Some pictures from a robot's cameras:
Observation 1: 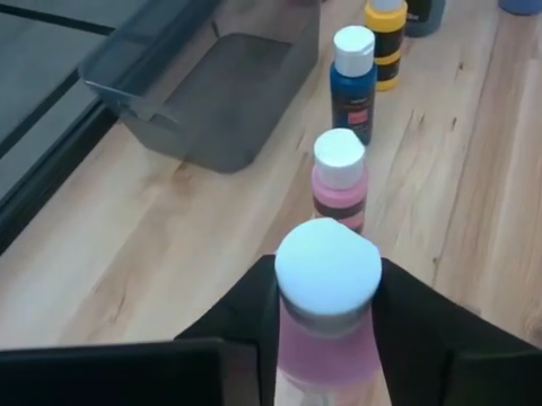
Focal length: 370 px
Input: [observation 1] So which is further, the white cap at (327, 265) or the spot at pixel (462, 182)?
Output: spot at pixel (462, 182)
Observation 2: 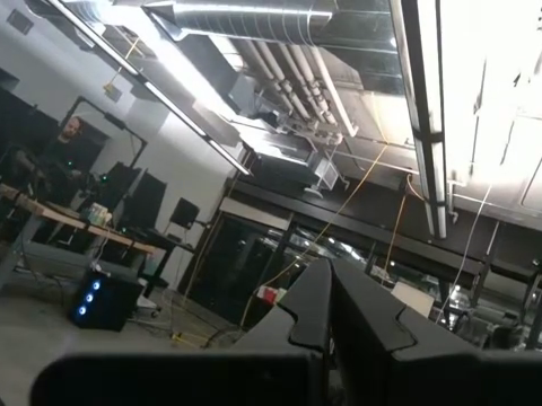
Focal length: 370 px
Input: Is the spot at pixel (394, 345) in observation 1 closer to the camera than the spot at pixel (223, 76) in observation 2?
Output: yep
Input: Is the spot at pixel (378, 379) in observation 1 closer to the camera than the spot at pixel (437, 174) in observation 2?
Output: yep
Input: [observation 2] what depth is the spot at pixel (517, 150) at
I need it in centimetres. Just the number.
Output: 310.0
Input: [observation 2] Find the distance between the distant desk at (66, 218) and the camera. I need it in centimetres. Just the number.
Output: 314.8
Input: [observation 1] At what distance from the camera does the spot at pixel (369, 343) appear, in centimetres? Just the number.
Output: 10.0
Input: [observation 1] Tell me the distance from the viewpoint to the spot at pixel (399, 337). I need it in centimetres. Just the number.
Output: 7.6
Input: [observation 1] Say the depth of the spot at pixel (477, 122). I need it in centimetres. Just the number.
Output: 30.3
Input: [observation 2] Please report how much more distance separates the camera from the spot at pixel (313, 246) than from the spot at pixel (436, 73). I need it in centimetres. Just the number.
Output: 293.2
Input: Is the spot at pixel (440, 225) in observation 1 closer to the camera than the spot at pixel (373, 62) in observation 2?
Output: yep
